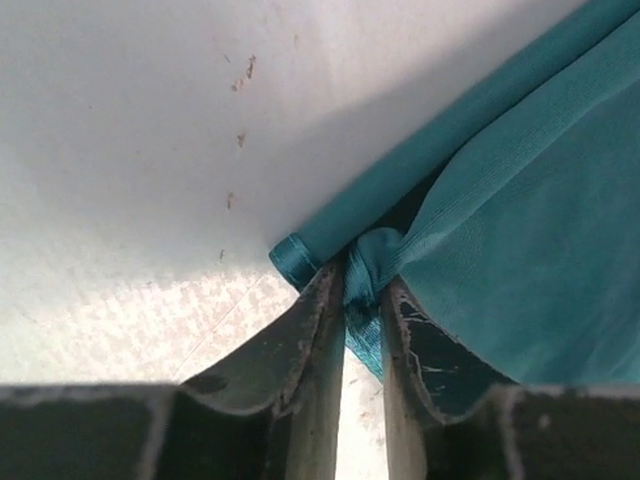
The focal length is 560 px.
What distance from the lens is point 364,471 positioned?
21.8cm

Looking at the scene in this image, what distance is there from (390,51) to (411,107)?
1.6 cm

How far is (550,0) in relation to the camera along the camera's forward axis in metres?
0.14

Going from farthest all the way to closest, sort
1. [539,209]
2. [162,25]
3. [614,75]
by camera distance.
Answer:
[539,209] → [614,75] → [162,25]

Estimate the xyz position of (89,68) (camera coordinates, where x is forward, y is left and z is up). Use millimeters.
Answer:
(107, 43, 32)

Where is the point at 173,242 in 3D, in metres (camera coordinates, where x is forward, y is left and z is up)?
(0.134, 0.034, 0.000)

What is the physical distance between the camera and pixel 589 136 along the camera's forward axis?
0.565ft

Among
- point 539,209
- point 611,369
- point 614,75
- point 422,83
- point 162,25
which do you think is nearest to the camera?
point 162,25

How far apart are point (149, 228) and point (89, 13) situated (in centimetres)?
4.7

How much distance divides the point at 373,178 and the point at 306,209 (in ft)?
0.06

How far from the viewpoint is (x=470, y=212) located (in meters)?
0.17

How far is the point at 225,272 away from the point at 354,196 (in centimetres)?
3.8

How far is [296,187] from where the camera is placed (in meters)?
0.14

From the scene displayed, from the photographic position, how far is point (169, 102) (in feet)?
0.38

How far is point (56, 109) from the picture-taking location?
10.9cm

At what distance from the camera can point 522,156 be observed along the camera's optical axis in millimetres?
160

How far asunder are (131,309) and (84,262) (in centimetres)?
1.8

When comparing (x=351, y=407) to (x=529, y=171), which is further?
(x=351, y=407)

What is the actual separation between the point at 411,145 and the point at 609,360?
167 mm

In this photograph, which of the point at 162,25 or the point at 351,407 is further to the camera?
the point at 351,407

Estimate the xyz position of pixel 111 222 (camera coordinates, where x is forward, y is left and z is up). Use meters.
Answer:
(0.125, 0.045, 0.004)

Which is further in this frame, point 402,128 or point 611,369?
point 611,369

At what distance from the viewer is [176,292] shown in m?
0.14
